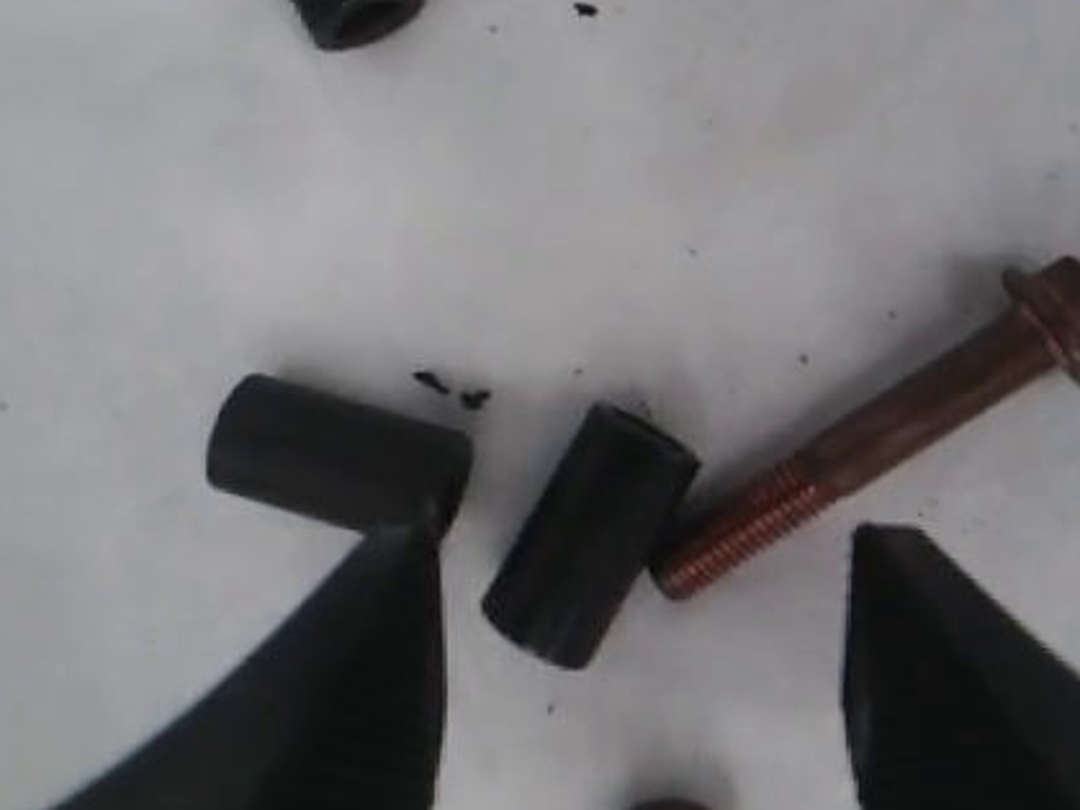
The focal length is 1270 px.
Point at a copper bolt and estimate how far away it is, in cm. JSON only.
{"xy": [901, 428], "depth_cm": 17.1}
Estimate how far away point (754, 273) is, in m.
0.177
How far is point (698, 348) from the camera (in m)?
0.177
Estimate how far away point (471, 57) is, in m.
0.181
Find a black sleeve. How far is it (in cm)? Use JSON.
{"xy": [585, 533], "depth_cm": 16.9}
